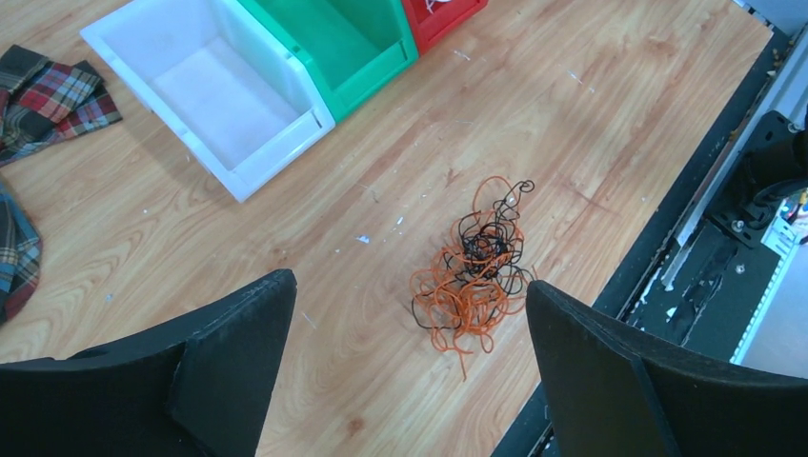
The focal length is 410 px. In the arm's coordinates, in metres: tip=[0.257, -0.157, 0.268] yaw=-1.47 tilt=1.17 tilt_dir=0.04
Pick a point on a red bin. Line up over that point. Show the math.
Red bin: at (433, 24)
Where the gripper would land: (376, 329)
Gap right in the image: about 0.044 m
Gap up in the image: about 0.316 m
Image right, in the arm's axes = (cos(yaw), sin(yaw)) = (cos(-1.47), sin(-1.47)) = (0.101, -0.995)
Image up, in the arm's axes = (-sin(yaw), cos(yaw)) = (0.995, 0.101)
Move = gap right * image right + gap up * image up = 0.044 * (0.101, -0.995) + 0.316 * (0.995, 0.101) = (0.319, -0.012) m
Target = tip + move = (0.257, -0.157) + (0.319, -0.012) = (0.576, -0.169) m
Distance to move = sqrt(0.319^2 + (-0.012)^2) = 0.319 m
Lined up already (within 0.02 m)? 0.319 >= 0.02, so no
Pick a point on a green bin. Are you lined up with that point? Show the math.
Green bin: at (346, 35)
Where the gripper would land: (376, 329)
Gap right in the image: about -0.050 m
Gap up in the image: about 0.324 m
Image right, in the arm's axes = (cos(yaw), sin(yaw)) = (cos(-1.47), sin(-1.47)) = (0.101, -0.995)
Image up, in the arm's axes = (-sin(yaw), cos(yaw)) = (0.995, 0.101)
Move = gap right * image right + gap up * image up = -0.050 * (0.101, -0.995) + 0.324 * (0.995, 0.101) = (0.317, 0.082) m
Target = tip + move = (0.257, -0.157) + (0.317, 0.082) = (0.574, -0.075) m
Distance to move = sqrt(0.317^2 + 0.082^2) = 0.327 m
Lined up (within 0.02 m)? 0.327 >= 0.02, so no
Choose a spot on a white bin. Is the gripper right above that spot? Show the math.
White bin: at (206, 67)
Where the gripper would land: (376, 329)
Gap right in the image: about -0.192 m
Gap up in the image: about 0.263 m
Image right, in the arm's axes = (cos(yaw), sin(yaw)) = (cos(-1.47), sin(-1.47)) = (0.101, -0.995)
Image up, in the arm's axes = (-sin(yaw), cos(yaw)) = (0.995, 0.101)
Move = gap right * image right + gap up * image up = -0.192 * (0.101, -0.995) + 0.263 * (0.995, 0.101) = (0.242, 0.218) m
Target = tip + move = (0.257, -0.157) + (0.242, 0.218) = (0.499, 0.061) m
Distance to move = sqrt(0.242^2 + 0.218^2) = 0.326 m
Lined up (within 0.02 m)? 0.326 >= 0.02, so no
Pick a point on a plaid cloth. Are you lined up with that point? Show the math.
Plaid cloth: at (57, 107)
Where the gripper would land: (376, 329)
Gap right in the image: about -0.310 m
Gap up in the image: about 0.193 m
Image right, in the arm's axes = (cos(yaw), sin(yaw)) = (cos(-1.47), sin(-1.47)) = (0.101, -0.995)
Image up, in the arm's axes = (-sin(yaw), cos(yaw)) = (0.995, 0.101)
Move = gap right * image right + gap up * image up = -0.310 * (0.101, -0.995) + 0.193 * (0.995, 0.101) = (0.161, 0.328) m
Target = tip + move = (0.257, -0.157) + (0.161, 0.328) = (0.418, 0.171) m
Distance to move = sqrt(0.161^2 + 0.328^2) = 0.365 m
Lined up (within 0.02 m)? 0.365 >= 0.02, so no
